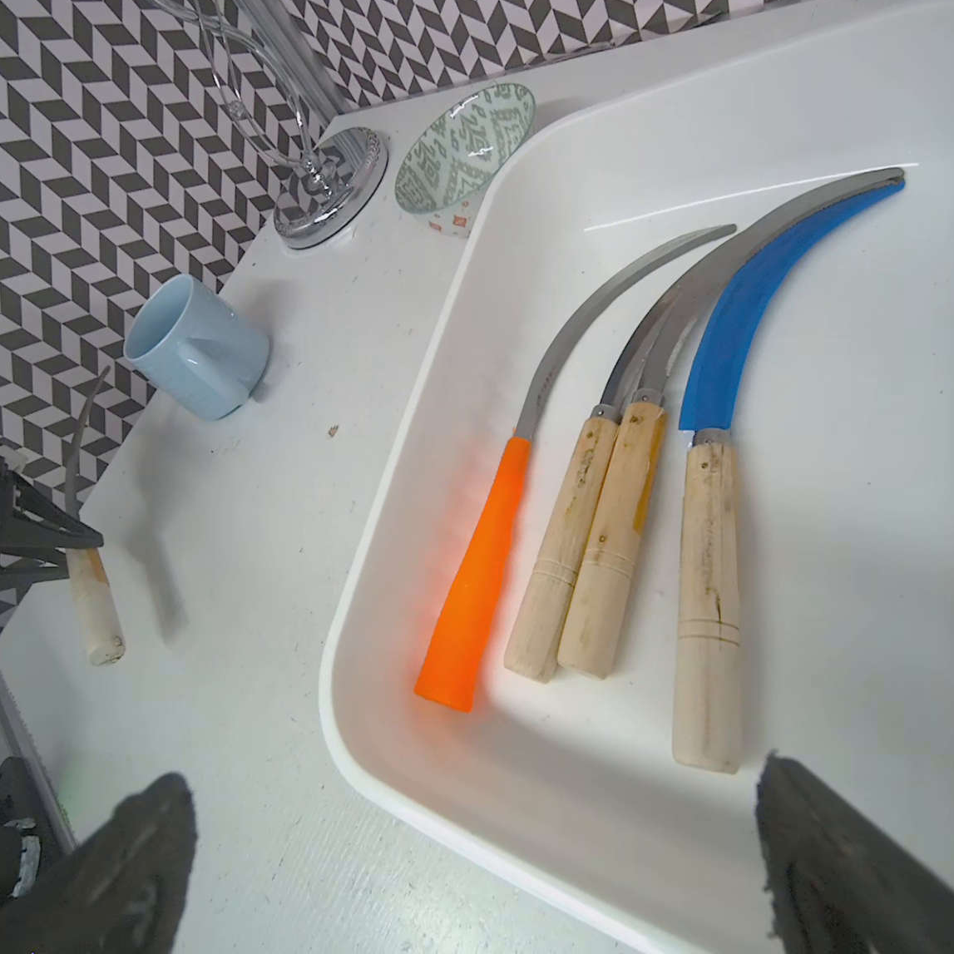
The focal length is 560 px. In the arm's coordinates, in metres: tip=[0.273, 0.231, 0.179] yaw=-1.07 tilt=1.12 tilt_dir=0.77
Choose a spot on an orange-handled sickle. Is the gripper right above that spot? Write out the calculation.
Orange-handled sickle: pixel (451, 668)
Where the gripper would land: (636, 837)
Gap right in the picture ~ -0.075 m
Gap up in the picture ~ 0.066 m
Picture right, in the arm's axes = (cos(yaw), sin(yaw)) = (cos(-1.07), sin(-1.07)) = (0.480, -0.877)
Picture up, in the arm's axes = (-sin(yaw), cos(yaw)) = (0.877, 0.480)
Move = gap right * picture right + gap up * picture up = -0.075 * (0.480, -0.877) + 0.066 * (0.877, 0.480) = (0.022, 0.097) m
New position = tip + move = (0.273, 0.231) + (0.022, 0.097) = (0.295, 0.328) m
Distance to move = sqrt(0.022**2 + 0.097**2) = 0.099 m
Lined up (within 0.02 m)? 0.099 >= 0.02, so no
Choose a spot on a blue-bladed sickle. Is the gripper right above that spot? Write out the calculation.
Blue-bladed sickle: pixel (706, 730)
Where the gripper would land: (636, 837)
Gap right in the picture ~ 0.033 m
Gap up in the picture ~ 0.031 m
Picture right, in the arm's axes = (cos(yaw), sin(yaw)) = (cos(-1.07), sin(-1.07)) = (0.480, -0.877)
Picture up, in the arm's axes = (-sin(yaw), cos(yaw)) = (0.877, 0.480)
Move = gap right * picture right + gap up * picture up = 0.033 * (0.480, -0.877) + 0.031 * (0.877, 0.480) = (0.043, -0.014) m
New position = tip + move = (0.273, 0.231) + (0.043, -0.014) = (0.316, 0.217) m
Distance to move = sqrt(0.043**2 + (-0.014)**2) = 0.045 m
Lined up (within 0.02 m)? 0.045 >= 0.02, so no
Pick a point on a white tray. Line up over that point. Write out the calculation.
White tray: pixel (922, 407)
Where the gripper would land: (636, 837)
Gap right in the picture ~ 0.141 m
Gap up in the picture ~ 0.142 m
Picture right, in the arm's axes = (cos(yaw), sin(yaw)) = (cos(-1.07), sin(-1.07)) = (0.480, -0.877)
Picture up, in the arm's axes = (-sin(yaw), cos(yaw)) = (0.877, 0.480)
Move = gap right * picture right + gap up * picture up = 0.141 * (0.480, -0.877) + 0.142 * (0.877, 0.480) = (0.192, -0.055) m
New position = tip + move = (0.273, 0.231) + (0.192, -0.055) = (0.465, 0.176) m
Distance to move = sqrt(0.192**2 + (-0.055)**2) = 0.200 m
Lined up before the move (within 0.02 m)? 0.200 >= 0.02, so no
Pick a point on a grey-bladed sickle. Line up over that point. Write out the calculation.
Grey-bladed sickle: pixel (689, 241)
Where the gripper would land: (636, 837)
Gap right in the picture ~ 0.083 m
Gap up in the picture ~ 0.281 m
Picture right, in the arm's axes = (cos(yaw), sin(yaw)) = (cos(-1.07), sin(-1.07)) = (0.480, -0.877)
Picture up, in the arm's axes = (-sin(yaw), cos(yaw)) = (0.877, 0.480)
Move = gap right * picture right + gap up * picture up = 0.083 * (0.480, -0.877) + 0.281 * (0.877, 0.480) = (0.286, 0.062) m
New position = tip + move = (0.273, 0.231) + (0.286, 0.062) = (0.559, 0.293) m
Distance to move = sqrt(0.286**2 + 0.062**2) = 0.293 m
Lined up before the move (within 0.02 m)? 0.293 >= 0.02, so no
